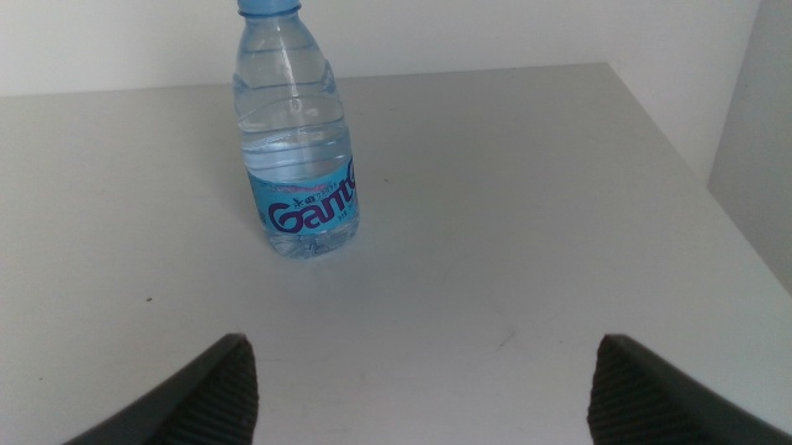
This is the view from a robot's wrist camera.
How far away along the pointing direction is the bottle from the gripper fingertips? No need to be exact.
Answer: 8 in.
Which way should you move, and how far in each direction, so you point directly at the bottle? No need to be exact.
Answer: Left 3 in, up 1 in.
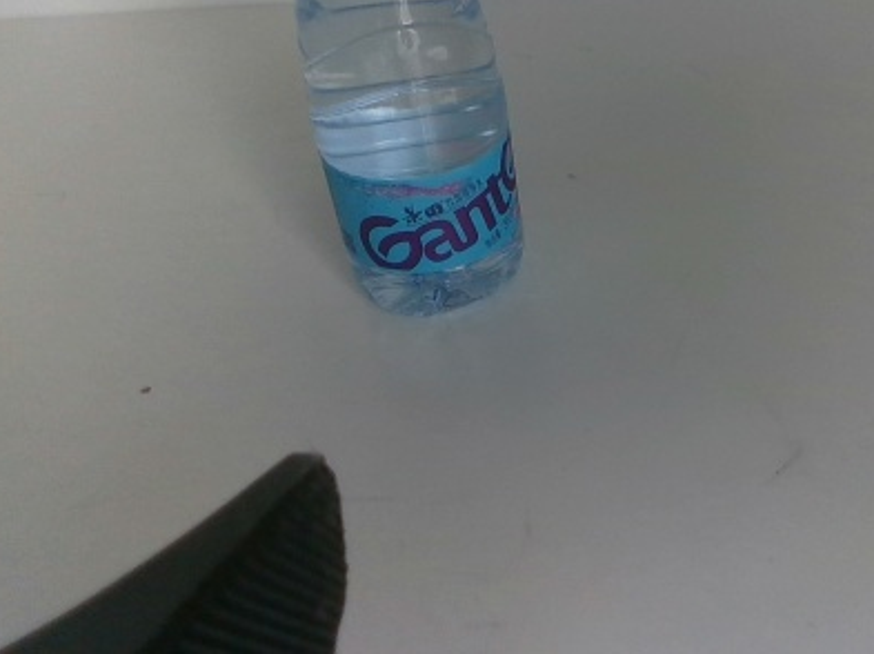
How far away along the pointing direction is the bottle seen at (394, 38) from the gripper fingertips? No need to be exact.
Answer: 9 in.
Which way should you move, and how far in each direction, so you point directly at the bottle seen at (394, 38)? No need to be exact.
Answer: Left 3 in, up 1 in.
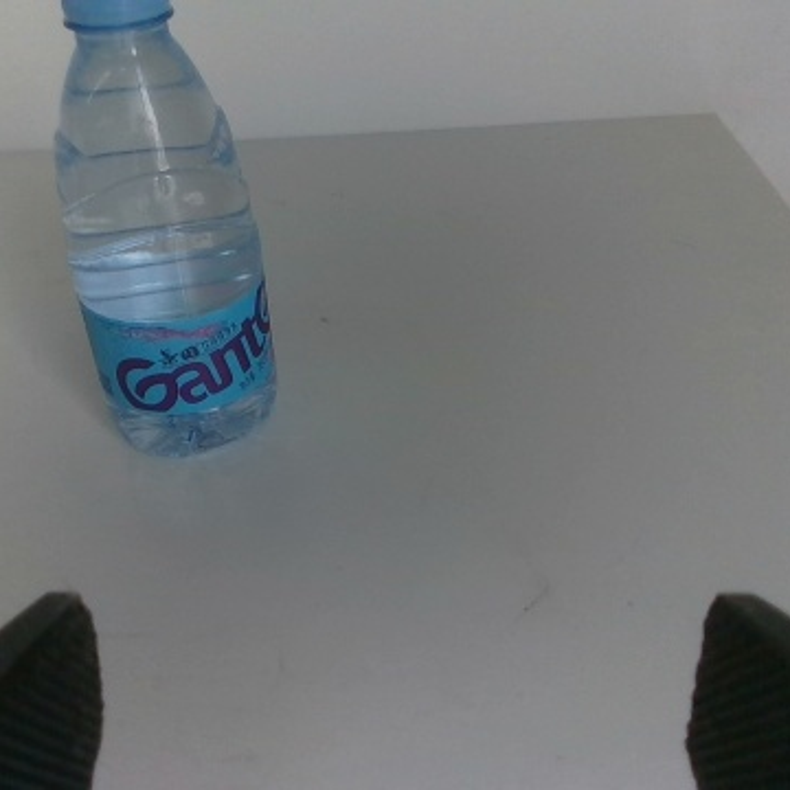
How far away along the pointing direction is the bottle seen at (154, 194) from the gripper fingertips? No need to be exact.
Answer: 9 in.
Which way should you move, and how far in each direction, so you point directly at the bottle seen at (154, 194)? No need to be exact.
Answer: Left 3 in, up 1 in.
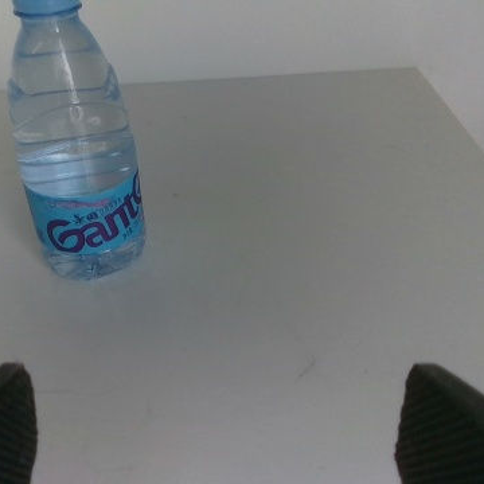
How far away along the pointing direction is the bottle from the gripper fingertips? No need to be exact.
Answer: 8 in.
